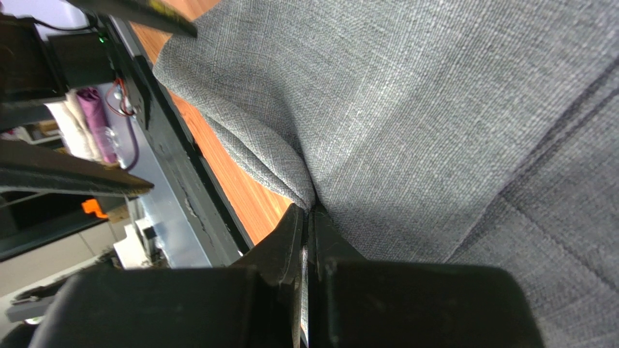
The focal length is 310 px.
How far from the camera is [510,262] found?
8.8 cm

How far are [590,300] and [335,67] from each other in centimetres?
9.9

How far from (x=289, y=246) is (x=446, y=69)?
0.215ft

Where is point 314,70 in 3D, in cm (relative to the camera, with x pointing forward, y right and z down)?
(12.0, 0.3, -3.9)

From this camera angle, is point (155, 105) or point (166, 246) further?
point (166, 246)

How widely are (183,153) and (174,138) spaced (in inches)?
0.84

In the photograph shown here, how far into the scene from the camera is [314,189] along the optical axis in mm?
138

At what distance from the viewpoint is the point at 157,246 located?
78.1 cm

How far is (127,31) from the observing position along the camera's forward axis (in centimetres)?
36.2

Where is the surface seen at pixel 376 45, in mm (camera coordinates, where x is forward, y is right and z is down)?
(99, 22, -41)

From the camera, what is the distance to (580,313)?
79mm

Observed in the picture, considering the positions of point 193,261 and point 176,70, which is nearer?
point 176,70

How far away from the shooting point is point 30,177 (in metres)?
0.099

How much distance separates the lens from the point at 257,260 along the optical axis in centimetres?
8.0

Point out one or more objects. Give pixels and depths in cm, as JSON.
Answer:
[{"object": "napkin", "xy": [435, 109], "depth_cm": 9.0}]

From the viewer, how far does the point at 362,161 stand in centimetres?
11.3

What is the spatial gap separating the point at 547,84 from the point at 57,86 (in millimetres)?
448

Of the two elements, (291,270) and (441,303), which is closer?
(441,303)
